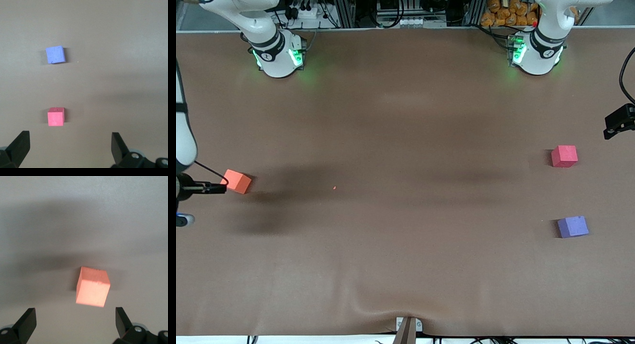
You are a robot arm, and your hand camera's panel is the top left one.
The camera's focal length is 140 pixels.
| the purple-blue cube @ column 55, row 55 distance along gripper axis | 36.6 cm |
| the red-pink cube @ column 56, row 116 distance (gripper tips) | 40.8 cm |
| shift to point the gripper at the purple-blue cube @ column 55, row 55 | left 7.9 cm / up 15.0 cm |
